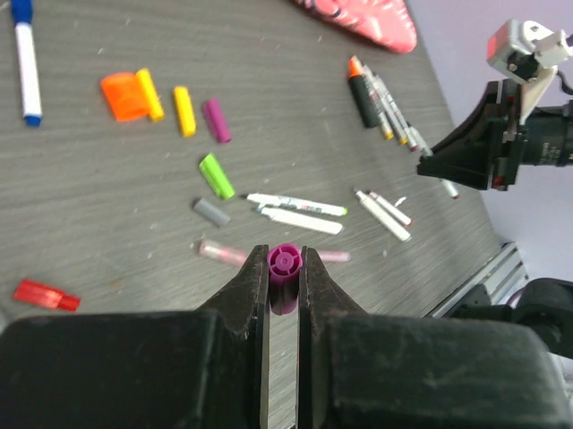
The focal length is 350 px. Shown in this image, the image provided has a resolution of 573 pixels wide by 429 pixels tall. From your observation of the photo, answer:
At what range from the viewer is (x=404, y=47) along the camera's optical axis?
1.876 ft

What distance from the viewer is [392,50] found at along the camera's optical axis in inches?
23.34

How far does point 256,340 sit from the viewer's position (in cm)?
8.0

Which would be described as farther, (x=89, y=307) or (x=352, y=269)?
(x=352, y=269)

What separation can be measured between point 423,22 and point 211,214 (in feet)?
2.201

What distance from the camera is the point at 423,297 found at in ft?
1.524

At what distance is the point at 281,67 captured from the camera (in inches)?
16.00

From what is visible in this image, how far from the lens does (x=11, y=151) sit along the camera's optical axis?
22.3cm

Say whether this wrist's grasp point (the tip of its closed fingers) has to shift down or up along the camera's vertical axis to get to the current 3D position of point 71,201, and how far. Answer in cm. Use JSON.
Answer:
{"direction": "up", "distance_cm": 2.7}

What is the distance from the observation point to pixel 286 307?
0.131 m

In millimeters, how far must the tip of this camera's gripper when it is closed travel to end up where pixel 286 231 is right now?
198

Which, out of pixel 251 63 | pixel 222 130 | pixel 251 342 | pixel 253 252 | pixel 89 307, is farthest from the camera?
pixel 251 63

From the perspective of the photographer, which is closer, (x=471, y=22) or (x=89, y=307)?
(x=89, y=307)

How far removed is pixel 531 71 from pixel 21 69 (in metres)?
0.380

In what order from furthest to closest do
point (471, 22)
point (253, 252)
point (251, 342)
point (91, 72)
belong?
point (471, 22)
point (91, 72)
point (253, 252)
point (251, 342)

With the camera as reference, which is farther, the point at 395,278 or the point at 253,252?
the point at 395,278

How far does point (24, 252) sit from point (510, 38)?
0.381 meters

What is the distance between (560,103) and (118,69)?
680 millimetres

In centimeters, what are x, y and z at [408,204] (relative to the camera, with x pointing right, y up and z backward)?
(17.3, 1.7, -50.0)

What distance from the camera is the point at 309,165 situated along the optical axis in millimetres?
393

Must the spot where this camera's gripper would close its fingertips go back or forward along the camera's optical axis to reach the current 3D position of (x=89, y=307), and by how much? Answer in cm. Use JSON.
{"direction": "forward", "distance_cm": 7.8}

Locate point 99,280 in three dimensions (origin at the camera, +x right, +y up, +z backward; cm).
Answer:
(-12.7, -4.4, -23.6)

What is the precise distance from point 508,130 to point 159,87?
0.313 metres

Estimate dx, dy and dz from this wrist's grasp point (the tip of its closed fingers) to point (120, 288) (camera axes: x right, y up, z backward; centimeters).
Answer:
(-11.3, -3.3, -9.3)

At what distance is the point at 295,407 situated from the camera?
0.991 feet

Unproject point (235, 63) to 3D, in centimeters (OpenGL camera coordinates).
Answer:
(-5.4, 15.9, -36.3)

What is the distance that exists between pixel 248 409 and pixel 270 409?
24.4 cm
